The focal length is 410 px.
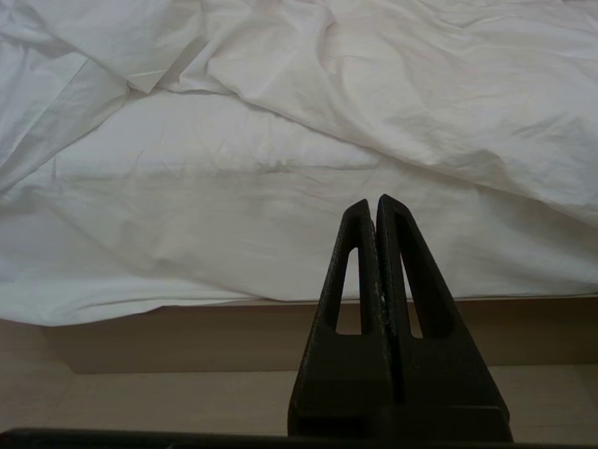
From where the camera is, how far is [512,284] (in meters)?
0.545

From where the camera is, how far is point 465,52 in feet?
1.759

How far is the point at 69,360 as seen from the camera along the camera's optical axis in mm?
881

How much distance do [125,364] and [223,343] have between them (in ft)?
0.770

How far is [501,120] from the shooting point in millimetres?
431

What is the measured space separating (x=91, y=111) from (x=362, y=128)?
0.342m

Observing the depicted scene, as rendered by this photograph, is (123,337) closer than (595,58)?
No

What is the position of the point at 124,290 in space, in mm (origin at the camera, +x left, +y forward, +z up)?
(257, 629, -99)

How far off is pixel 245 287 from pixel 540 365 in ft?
2.105

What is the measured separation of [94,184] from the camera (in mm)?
543

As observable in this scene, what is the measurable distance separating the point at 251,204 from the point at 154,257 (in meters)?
0.166

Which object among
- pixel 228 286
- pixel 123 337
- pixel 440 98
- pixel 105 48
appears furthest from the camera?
pixel 123 337

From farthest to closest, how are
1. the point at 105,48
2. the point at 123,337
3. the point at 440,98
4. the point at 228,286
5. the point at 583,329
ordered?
the point at 123,337 → the point at 583,329 → the point at 228,286 → the point at 105,48 → the point at 440,98

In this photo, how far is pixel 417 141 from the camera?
466 millimetres

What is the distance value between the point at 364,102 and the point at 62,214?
425mm

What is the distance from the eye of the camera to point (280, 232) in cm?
55.2

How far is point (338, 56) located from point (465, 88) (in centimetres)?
16.6

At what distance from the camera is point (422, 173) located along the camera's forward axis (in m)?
0.488

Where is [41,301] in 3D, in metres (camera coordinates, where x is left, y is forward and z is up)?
(0.388, 0.652, -0.117)

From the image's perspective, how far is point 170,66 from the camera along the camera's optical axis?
0.563 metres

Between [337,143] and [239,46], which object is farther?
[239,46]

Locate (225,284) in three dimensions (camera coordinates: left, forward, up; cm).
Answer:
(10.3, 59.3, -8.5)
